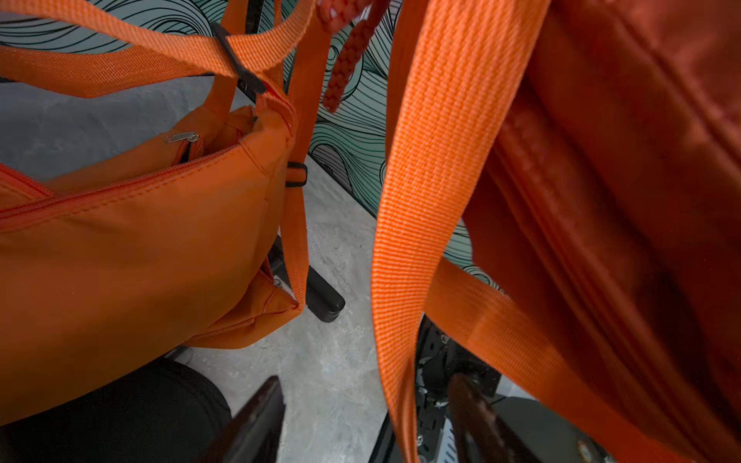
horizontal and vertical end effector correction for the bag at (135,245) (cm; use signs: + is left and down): [+13.9, -1.3]
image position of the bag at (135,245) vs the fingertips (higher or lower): higher
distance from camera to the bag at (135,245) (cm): 15.6
